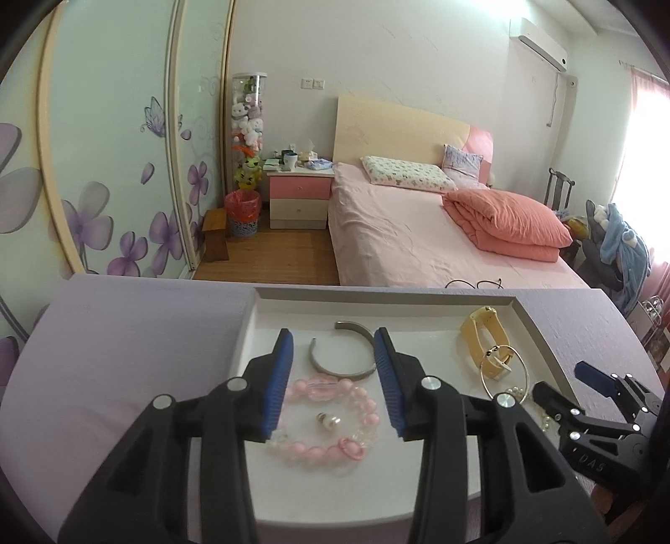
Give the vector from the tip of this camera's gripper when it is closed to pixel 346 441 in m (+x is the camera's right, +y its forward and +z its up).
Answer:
(0.010, 0.027, -0.087)

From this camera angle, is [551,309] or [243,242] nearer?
[551,309]

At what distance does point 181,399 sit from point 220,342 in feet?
0.233

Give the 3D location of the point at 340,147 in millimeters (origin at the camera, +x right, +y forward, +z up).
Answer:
(52, 1841, 978)

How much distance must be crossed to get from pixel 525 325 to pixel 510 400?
26.9 centimetres

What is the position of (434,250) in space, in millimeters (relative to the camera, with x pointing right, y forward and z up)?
(431, 1038, 99)

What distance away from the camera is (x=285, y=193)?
1.738m

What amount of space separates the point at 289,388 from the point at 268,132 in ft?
6.680

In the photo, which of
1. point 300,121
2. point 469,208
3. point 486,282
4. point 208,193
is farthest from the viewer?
point 300,121

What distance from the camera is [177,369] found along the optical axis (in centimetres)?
19.3

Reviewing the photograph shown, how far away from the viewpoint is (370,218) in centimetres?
120.2

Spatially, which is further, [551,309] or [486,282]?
[486,282]

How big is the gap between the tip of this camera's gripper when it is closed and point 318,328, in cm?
12.4

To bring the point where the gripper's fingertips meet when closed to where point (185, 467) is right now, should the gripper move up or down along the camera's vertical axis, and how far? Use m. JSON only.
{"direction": "down", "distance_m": 0.022}

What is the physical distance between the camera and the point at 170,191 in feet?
3.491

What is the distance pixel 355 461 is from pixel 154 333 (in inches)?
8.98

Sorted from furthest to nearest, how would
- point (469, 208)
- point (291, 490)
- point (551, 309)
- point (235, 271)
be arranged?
point (235, 271)
point (469, 208)
point (551, 309)
point (291, 490)

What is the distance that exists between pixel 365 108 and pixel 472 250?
136.7cm

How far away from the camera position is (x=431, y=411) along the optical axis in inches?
2.58

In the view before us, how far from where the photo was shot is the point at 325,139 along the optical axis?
1.854m

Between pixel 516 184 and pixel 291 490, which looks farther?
pixel 516 184

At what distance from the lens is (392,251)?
3.234 feet

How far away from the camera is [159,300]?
255mm

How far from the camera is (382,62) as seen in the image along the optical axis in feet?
4.874

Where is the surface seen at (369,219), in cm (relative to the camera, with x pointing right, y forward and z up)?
(17.2, 120.1, 25.6)

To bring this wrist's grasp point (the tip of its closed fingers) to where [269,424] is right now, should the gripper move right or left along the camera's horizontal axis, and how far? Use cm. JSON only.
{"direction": "left", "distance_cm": 1.9}

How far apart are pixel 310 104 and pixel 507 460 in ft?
6.977
